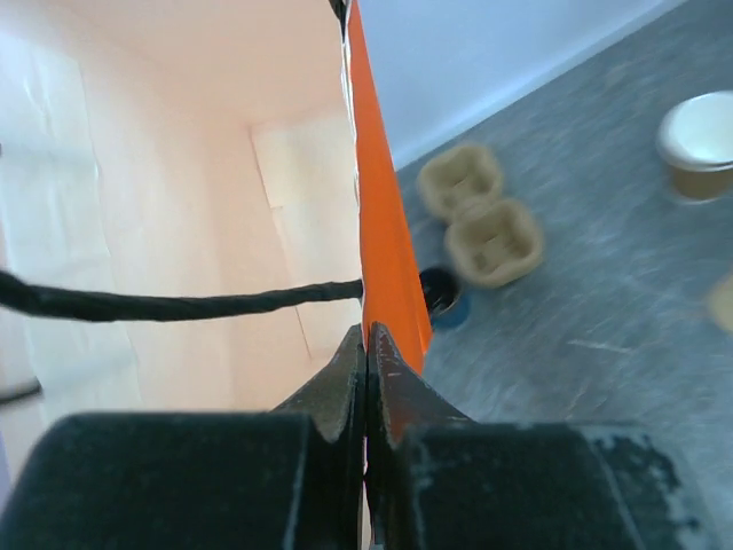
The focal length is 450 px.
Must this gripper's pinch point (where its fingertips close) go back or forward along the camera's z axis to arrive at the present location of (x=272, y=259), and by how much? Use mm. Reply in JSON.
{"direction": "forward", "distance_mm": 264}

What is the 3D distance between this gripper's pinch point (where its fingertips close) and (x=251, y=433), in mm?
116

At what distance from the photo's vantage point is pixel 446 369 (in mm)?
579

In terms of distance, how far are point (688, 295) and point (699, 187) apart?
0.122 meters

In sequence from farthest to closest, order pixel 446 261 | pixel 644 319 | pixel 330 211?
pixel 446 261 > pixel 644 319 > pixel 330 211

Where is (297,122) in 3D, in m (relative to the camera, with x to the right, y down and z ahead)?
(-0.069, -0.141, 0.408)

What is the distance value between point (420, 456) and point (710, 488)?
54.6 cm

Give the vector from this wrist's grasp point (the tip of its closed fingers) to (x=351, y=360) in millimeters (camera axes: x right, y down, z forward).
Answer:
(-4, 2, -38)

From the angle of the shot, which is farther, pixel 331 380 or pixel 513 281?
pixel 513 281

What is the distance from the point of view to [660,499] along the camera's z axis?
0.031 m

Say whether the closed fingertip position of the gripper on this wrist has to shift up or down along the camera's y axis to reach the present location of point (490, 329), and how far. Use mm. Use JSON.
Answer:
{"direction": "down", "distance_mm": 49}

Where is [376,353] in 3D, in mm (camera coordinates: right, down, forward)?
(1, 20, 118)

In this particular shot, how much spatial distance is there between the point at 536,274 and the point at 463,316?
0.364ft

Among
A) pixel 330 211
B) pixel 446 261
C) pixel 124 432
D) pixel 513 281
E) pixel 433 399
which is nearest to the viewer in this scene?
pixel 124 432

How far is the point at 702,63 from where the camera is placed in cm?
60.4

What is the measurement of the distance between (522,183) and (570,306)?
195mm

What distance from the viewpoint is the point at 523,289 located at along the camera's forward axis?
57.9 centimetres

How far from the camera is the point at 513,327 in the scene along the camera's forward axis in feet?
1.856

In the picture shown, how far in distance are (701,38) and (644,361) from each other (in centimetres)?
47.1

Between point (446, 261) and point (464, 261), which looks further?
point (446, 261)

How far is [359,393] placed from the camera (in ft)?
0.305

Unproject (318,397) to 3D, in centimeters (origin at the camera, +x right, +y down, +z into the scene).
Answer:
(-1.1, 2.4, 8.8)

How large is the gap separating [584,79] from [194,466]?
2.561 ft

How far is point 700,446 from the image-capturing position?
445mm

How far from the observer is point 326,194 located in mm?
406

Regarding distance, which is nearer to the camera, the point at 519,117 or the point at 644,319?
the point at 644,319

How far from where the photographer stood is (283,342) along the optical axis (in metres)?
0.404
